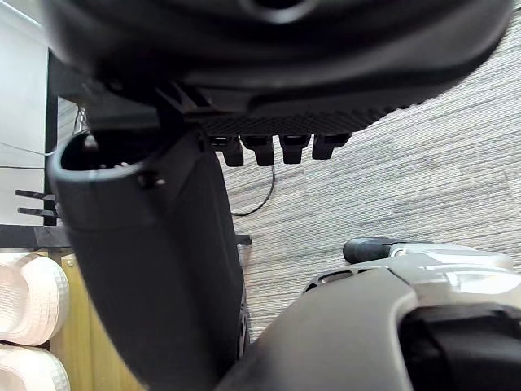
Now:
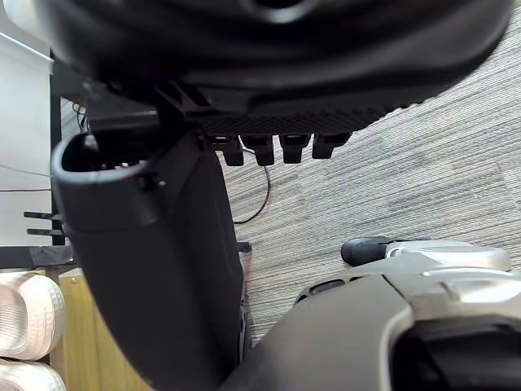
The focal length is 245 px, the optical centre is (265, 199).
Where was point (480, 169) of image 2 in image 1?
[487, 176]
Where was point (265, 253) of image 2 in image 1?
[266, 247]
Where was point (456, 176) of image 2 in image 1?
[463, 182]
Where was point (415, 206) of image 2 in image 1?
[420, 209]
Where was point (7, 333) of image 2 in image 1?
[5, 316]
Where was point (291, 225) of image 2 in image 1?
[293, 220]
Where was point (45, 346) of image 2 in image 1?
[48, 331]
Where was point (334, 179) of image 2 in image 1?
[340, 177]
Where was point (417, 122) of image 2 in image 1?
[428, 125]
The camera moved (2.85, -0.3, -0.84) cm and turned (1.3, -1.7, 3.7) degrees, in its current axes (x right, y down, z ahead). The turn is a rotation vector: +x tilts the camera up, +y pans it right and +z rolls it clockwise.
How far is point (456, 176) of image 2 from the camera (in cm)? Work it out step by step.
Same point in image 1: (463, 182)
Lens distortion: small
Corrected for the turn = (463, 182) rotated by (-1.3, 1.7, -3.7) degrees = (474, 174)
Parallax in x = 474 - 456 = 18 px
Pixels from centre = 474 - 265 = 209 px
Depth = (focal length × move right - pixels from centre × move ahead) / parallax = (245 × 2.85 - 209 × (-0.84)) / 18 = (698.25 - (-175.56)) / 18 = 873.81 / 18 = 48.5 cm
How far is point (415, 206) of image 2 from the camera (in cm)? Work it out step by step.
Same point in image 1: (420, 209)
Lens distortion: small
Corrected for the turn = (420, 209) rotated by (-1.3, 1.7, -3.7) degrees = (431, 204)
Parallax in x = 431 - 415 = 16 px
Pixels from centre = 431 - 265 = 166 px
Depth = (focal length × move right - pixels from centre × move ahead) / parallax = (245 × 2.85 - 166 × (-0.84)) / 16 = (698.25 - (-139.44)) / 16 = 837.69 / 16 = 52.4 cm
